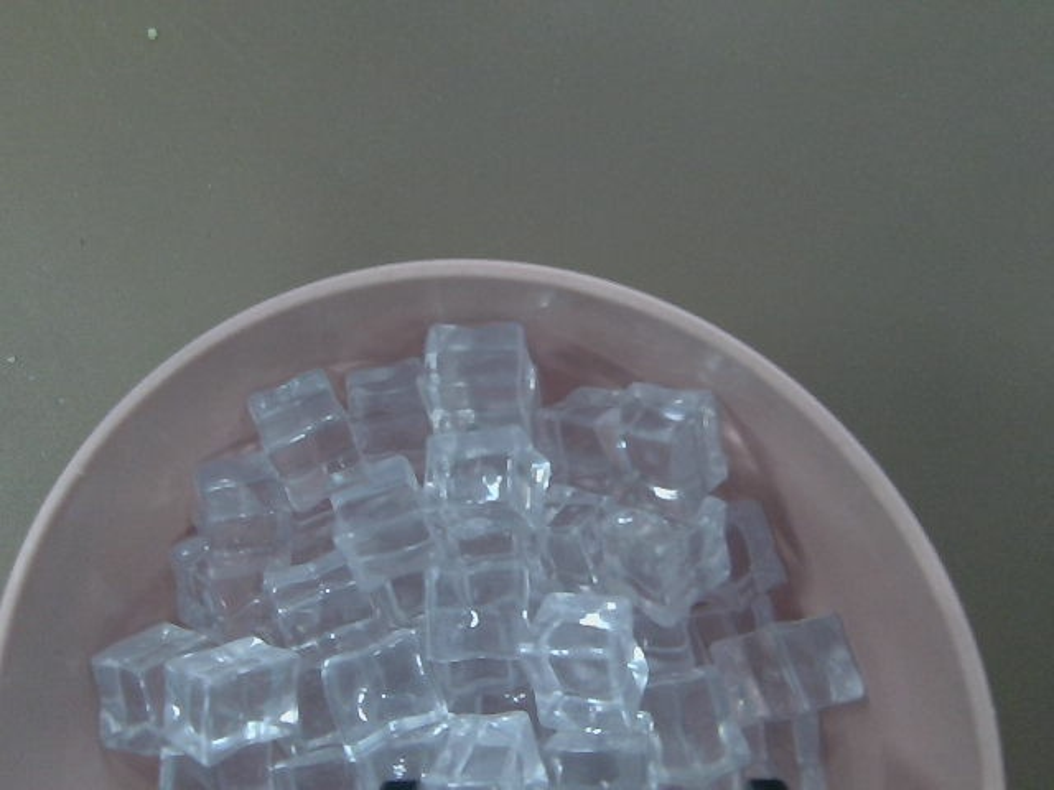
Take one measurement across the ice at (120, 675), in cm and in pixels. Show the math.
Physical span ≈ 2.0 cm
Endpoints: (90, 662), (164, 695)
Apparent span = √((164 − 90)² + (695 − 662)²) = 81 px
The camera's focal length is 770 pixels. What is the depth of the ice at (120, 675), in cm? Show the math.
Depth = focal length × physical span / apparent span = 770 × 2.0 / 81 = 19.0 cm
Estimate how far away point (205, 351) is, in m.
0.160
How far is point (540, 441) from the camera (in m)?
0.179
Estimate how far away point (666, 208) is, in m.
0.245
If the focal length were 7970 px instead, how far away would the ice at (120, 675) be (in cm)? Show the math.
Depth = focal length × physical span / apparent span = 7970 × 2.0 / 81 = 196.8 cm
